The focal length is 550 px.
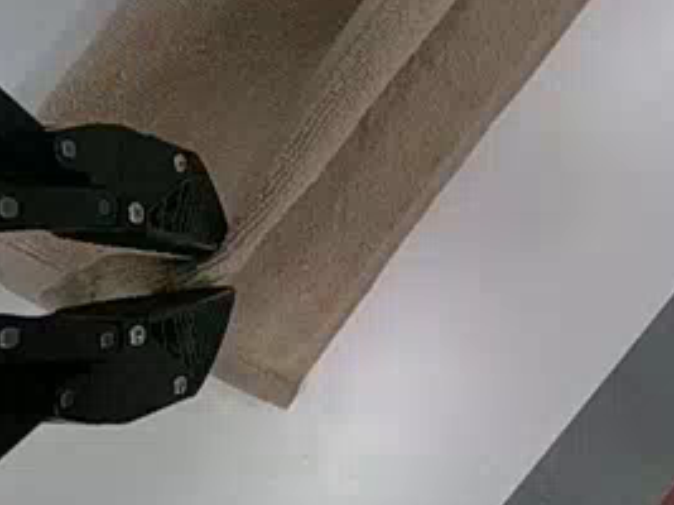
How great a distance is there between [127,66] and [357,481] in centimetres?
26.2

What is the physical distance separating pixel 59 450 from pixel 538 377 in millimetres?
282

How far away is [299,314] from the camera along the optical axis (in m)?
0.304

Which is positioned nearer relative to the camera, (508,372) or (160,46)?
(160,46)

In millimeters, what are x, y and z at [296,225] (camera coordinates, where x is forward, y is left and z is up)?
(292, 20, 14)

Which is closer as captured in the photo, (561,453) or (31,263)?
(31,263)

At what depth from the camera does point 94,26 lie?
25.1 centimetres

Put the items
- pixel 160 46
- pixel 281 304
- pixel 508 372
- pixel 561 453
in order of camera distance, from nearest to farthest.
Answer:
1. pixel 160 46
2. pixel 281 304
3. pixel 508 372
4. pixel 561 453

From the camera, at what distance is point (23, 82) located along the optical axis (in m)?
0.251

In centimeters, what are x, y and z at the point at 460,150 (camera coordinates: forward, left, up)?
(29.9, -6.9, 5.7)

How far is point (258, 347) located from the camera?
0.998 ft

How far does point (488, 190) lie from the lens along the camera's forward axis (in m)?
0.313

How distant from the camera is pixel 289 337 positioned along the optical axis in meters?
0.306

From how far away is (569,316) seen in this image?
1.145 ft

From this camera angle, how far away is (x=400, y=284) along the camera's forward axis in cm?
31.4

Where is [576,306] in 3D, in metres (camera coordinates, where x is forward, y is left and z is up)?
(0.348, -0.161, -0.036)

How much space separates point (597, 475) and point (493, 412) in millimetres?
1498

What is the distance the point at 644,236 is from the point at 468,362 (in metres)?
0.150

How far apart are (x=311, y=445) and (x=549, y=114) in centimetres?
24.1

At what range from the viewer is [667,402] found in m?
1.547

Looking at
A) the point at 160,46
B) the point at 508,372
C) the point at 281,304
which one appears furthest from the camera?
the point at 508,372

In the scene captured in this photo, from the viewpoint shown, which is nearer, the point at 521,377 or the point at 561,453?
the point at 521,377

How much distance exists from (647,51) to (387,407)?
270 mm
